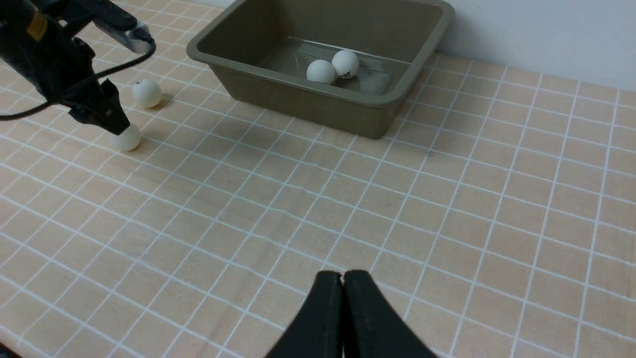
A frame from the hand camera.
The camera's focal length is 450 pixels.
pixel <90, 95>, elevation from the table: 14 cm
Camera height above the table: 41 cm
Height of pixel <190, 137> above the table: 0 cm
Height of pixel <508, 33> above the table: 5 cm
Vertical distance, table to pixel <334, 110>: 4 cm
